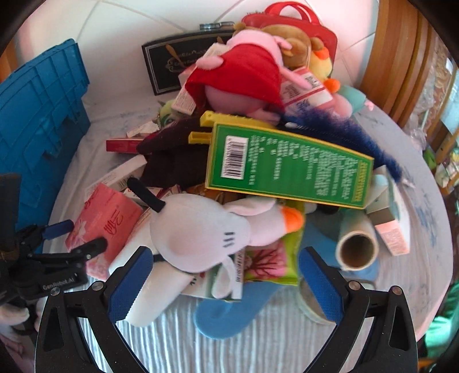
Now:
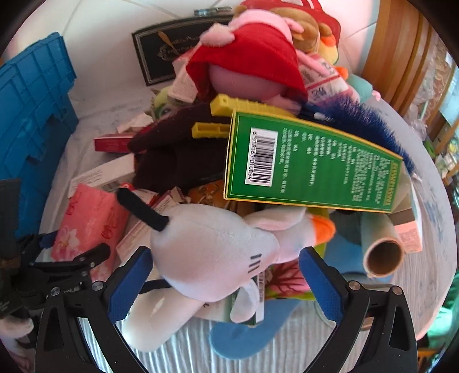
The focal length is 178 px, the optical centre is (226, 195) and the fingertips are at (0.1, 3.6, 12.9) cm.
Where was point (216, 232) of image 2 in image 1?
[198, 213]
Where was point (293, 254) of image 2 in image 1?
[265, 238]
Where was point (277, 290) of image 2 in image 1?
[254, 273]
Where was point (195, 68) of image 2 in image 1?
[193, 87]
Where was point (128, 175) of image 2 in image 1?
[136, 170]
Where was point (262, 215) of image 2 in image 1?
[236, 202]
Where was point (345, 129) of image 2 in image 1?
[314, 134]
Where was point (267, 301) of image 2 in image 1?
[245, 283]
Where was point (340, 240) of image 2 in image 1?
[315, 232]
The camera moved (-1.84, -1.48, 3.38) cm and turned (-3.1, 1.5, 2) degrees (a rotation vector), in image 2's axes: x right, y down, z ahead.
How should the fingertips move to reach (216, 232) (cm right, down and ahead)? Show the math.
Match in image 1: (198, 213)
Lens distortion: small
Corrected for the turn = (198, 213) rotated by (3.1, -1.5, -2) degrees = (194, 204)
Disparity in y = 204 − 232 = -28 px
Pixels from centre = 204 − 195 = 9 px
Depth = (focal length × move down − pixels from centre × move ahead) ÷ disparity = (178 × (-1.48) − 9 × 3.38) ÷ (-28) = (-263.44 − 30.42) ÷ (-28) = -293.86 ÷ (-28) = 10.5 cm
Right of the camera = (x − centre x) × depth ÷ focal length = (216 − 226) × 10.5 ÷ 178 = -0.6 cm
Down from the camera = (y − centre y) × depth ÷ focal length = (232 − 195) × 10.5 ÷ 178 = 2.2 cm
Offset = (right, down, depth) − fingertips = (-0.6, 2.2, 10.5) − (0.1, 3.6, 12.9) = (-0.7, -1.4, -2.4) cm
Would the fingertips close on that exact spot? no
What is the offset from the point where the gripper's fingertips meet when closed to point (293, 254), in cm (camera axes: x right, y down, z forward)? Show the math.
Match in image 1: (265, 238)
Lens distortion: too large to triangulate
Depth ≈ 11.6 cm
Right of the camera ≈ 4.7 cm
Down from the camera ≈ 4.2 cm
Offset = (right, down, depth) − fingertips = (4.7, 4.2, 11.6) − (0.1, 3.6, 12.9) = (4.6, 0.6, -1.3) cm
Would the fingertips close on that exact spot? maybe
